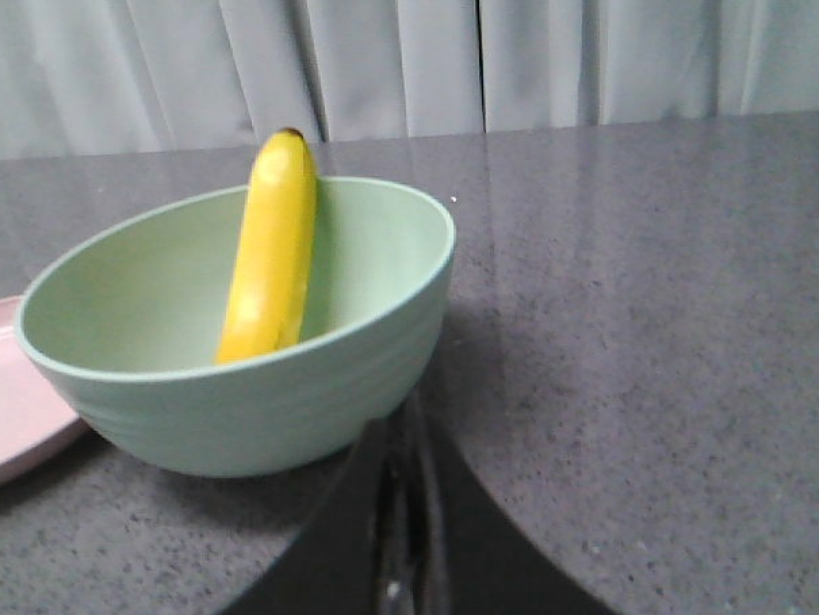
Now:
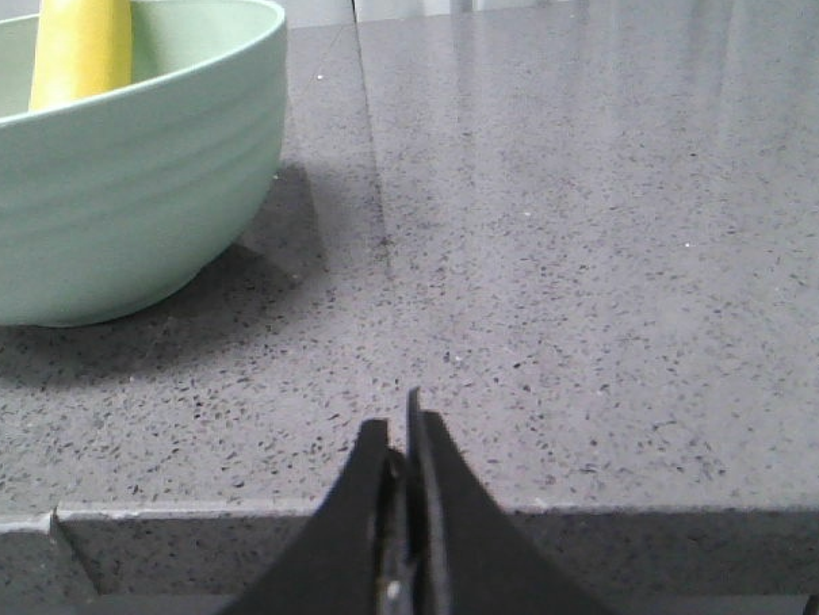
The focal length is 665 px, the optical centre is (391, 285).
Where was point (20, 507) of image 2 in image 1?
out of view
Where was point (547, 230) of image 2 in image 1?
[678, 410]
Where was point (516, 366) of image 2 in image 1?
[649, 565]
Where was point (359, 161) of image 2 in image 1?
[494, 306]
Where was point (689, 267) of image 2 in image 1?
[817, 471]
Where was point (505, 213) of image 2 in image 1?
[636, 384]
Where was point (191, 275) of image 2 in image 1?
hidden
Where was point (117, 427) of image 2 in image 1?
hidden
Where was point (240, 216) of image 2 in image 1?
[404, 391]
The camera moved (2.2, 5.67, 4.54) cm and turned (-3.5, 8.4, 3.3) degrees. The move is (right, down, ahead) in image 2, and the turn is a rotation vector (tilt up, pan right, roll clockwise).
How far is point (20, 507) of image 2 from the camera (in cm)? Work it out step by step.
In image 1: out of view, so can't triangulate
Estimated depth: about 19.4 cm
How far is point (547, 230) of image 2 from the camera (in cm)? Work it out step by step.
In image 1: (678, 410)
Lens distortion: small
With the camera's turn undone = (678, 410) rotated by (3.5, -8.4, -3.3) degrees = (572, 350)
Shift in y = 350 - 230 = 120 px
Pixels from centre = 350 - 285 = 65 px
Depth = (focal length * move down - pixels from centre * move ahead) / shift = (665 * 5.67 - 65 * 4.54) / 120 = (3770.55 - 295.1) / 120 = 3475.45 / 120 = 29.0 cm
